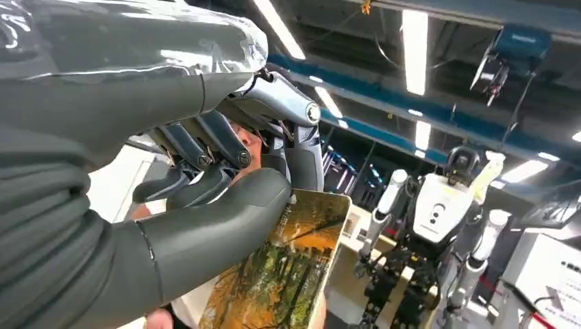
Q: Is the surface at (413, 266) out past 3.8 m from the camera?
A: No.
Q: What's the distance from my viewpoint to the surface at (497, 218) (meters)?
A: 1.61 m.
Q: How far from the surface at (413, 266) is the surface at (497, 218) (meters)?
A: 0.54 m.
